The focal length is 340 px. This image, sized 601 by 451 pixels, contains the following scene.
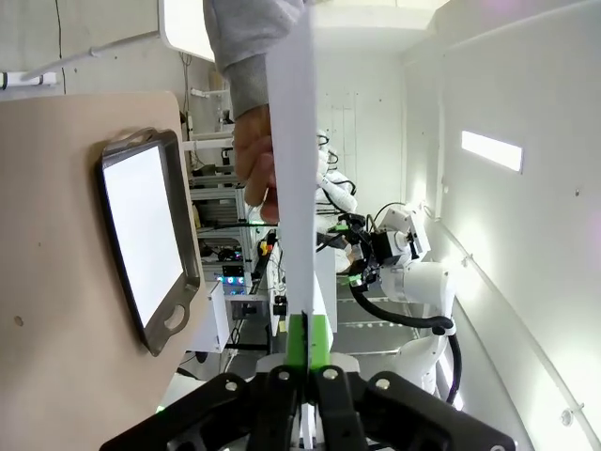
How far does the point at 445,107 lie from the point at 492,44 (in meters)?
1.264

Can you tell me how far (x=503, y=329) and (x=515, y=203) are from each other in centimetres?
101.7

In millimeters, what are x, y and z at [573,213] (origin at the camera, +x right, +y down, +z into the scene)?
(1591, -87, 1485)

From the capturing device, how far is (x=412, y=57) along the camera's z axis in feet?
13.406

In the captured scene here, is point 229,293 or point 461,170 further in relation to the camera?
point 461,170

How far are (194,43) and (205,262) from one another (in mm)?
1755

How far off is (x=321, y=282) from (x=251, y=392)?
240.6cm

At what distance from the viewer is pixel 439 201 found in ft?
12.583

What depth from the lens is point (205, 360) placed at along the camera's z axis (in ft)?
9.930

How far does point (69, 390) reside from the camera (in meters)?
0.350

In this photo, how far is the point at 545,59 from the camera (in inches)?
59.38

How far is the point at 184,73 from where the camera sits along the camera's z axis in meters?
2.784

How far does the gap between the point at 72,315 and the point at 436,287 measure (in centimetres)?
67.7

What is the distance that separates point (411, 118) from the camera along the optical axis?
14.893 ft

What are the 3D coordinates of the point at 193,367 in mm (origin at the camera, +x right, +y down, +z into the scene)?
(-924, 1251, 2794)

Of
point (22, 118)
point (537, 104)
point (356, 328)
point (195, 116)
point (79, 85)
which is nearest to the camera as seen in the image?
point (22, 118)

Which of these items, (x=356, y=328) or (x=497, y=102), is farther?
(x=356, y=328)

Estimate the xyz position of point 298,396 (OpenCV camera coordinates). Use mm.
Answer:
(1, 50, 93)

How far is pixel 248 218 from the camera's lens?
85.92 inches

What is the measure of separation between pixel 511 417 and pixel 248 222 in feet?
8.239

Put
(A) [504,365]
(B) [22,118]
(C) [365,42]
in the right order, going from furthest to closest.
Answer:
(C) [365,42], (A) [504,365], (B) [22,118]

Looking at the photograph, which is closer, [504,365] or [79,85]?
[79,85]

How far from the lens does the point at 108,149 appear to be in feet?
1.459
